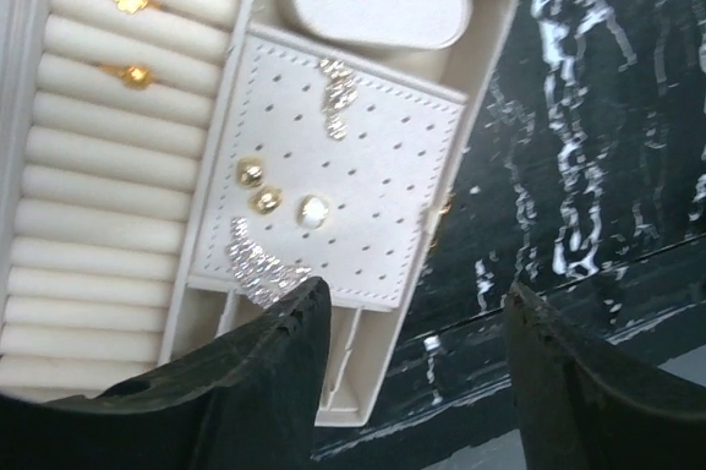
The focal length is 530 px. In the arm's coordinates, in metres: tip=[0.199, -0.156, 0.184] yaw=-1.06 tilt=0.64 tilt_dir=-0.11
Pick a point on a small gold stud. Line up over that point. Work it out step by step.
Small gold stud: at (251, 165)
Going straight down, the gripper lands at: (331, 193)
Error right in the image ≈ -0.032 m
Error up in the image ≈ 0.015 m
Image right, in the arm's axes = (cos(yaw), sin(yaw)) = (cos(-1.06), sin(-1.06)) = (0.489, -0.872)
Image up, in the arm's axes = (-sin(yaw), cos(yaw)) = (0.872, 0.489)
Move = error right × image right + error up × image up = -0.032 × (0.489, -0.872) + 0.015 × (0.872, 0.489) = (-0.003, 0.035) m
Target = tip + move = (0.199, -0.156) + (-0.003, 0.035) = (0.196, -0.121) m
Distance to move = √((-0.003)² + 0.035²) = 0.035 m
Lined up already (within 0.02 m)? 0.035 ≥ 0.02, so no
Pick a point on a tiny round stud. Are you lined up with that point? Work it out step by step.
Tiny round stud: at (266, 200)
Going straight down, the gripper lands at: (331, 193)
Error right in the image ≈ -0.027 m
Error up in the image ≈ 0.000 m
Image right, in the arm's axes = (cos(yaw), sin(yaw)) = (cos(-1.06), sin(-1.06)) = (0.489, -0.872)
Image up, in the arm's axes = (-sin(yaw), cos(yaw)) = (0.872, 0.489)
Move = error right × image right + error up × image up = -0.027 × (0.489, -0.872) + 0.000 × (0.872, 0.489) = (-0.013, 0.024) m
Target = tip + move = (0.199, -0.156) + (-0.013, 0.024) = (0.186, -0.132) m
Distance to move = √((-0.013)² + 0.024²) = 0.027 m
Lined up (within 0.02 m)? 0.027 ≥ 0.02, so no
